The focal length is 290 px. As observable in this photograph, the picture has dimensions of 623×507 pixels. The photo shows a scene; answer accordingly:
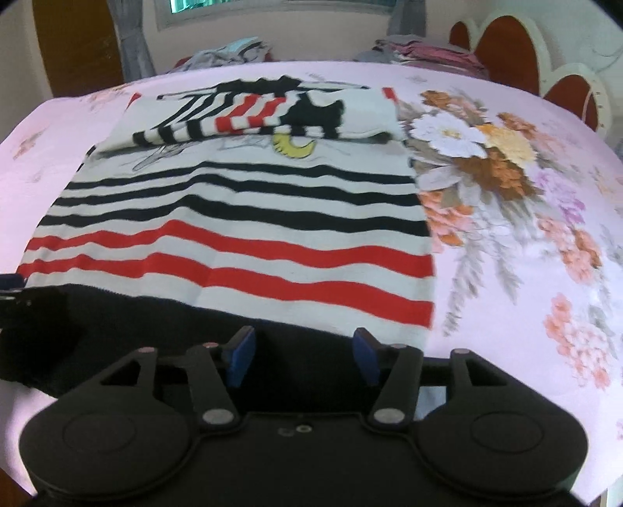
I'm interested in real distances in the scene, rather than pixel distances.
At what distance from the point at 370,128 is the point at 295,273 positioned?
229 mm

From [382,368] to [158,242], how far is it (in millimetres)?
197

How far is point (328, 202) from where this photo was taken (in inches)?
9.94

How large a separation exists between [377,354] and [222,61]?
1.630 meters

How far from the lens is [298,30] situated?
4.746 feet

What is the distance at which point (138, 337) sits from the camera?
0.166m

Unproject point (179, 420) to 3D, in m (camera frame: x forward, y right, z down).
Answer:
(0.052, -0.027, 0.033)

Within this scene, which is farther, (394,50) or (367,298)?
(394,50)

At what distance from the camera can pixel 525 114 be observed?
1.476 ft

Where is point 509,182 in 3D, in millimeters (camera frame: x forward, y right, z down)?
(292, 258, -108)

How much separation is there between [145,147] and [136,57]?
1863 mm

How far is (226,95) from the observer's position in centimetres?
38.0

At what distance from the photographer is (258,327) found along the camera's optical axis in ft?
0.569

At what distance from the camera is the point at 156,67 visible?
59.75 inches

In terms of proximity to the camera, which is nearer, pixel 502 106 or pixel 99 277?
pixel 99 277

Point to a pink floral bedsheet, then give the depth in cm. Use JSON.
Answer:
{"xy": [525, 218], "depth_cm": 25.1}

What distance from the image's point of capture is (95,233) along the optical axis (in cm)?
23.1

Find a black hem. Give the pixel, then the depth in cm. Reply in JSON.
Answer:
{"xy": [117, 335], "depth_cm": 16.5}

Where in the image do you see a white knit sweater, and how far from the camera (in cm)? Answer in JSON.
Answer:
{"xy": [242, 218], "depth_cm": 23.9}

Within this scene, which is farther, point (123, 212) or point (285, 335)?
point (123, 212)
